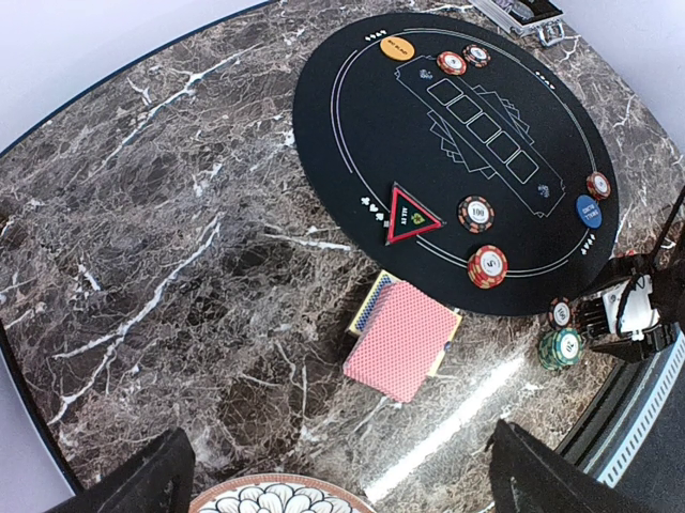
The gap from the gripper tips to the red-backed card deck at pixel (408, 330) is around 0.222 m.
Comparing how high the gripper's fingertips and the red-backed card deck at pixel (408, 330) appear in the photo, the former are lower.
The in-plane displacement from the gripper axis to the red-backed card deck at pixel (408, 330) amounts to 0.061 m to the right and 0.094 m down.
